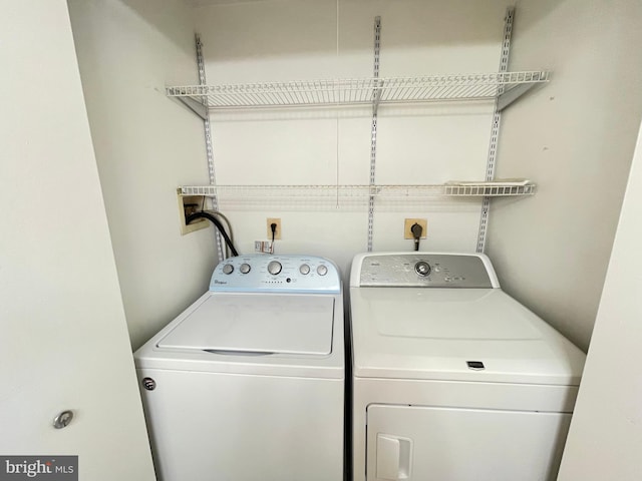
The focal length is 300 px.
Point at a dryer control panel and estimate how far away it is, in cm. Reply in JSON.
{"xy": [423, 271], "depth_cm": 121.8}
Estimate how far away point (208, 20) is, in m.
1.284
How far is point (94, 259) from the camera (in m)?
0.706
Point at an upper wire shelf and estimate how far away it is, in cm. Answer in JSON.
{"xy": [361, 92], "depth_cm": 127.9}
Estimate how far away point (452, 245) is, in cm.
140.3
